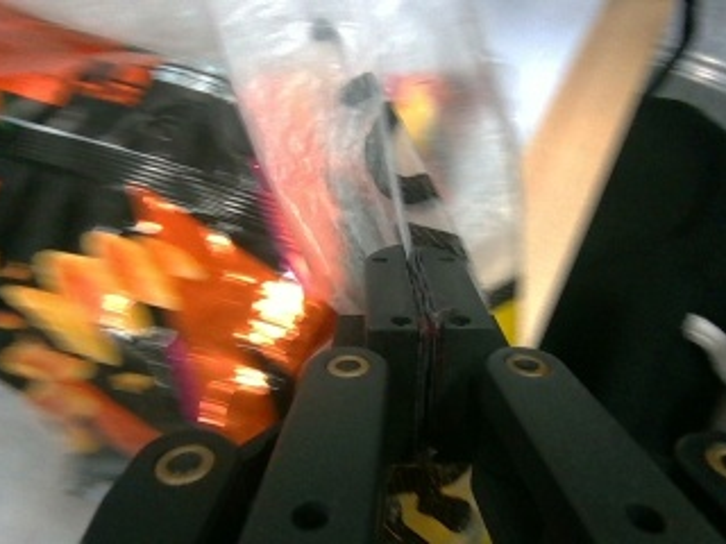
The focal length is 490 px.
[request] How far off is the orange-and-black snack packet at (107,248) from whoever took this picture?
[reply] 10.9 centimeters
[request] How far off is the surface at (14,146) from whoever took this picture?
[reply] 12.0 centimeters
[request] How far off is the surface at (382,388) from whoever took this picture?
[reply] 6.6 centimeters
[request] How far off is the surface at (60,309) from whoever took this picture?
[reply] 10.7 centimeters
[request] How far off is the surface at (600,64) from whoever took this picture?
[reply] 25.0 centimeters
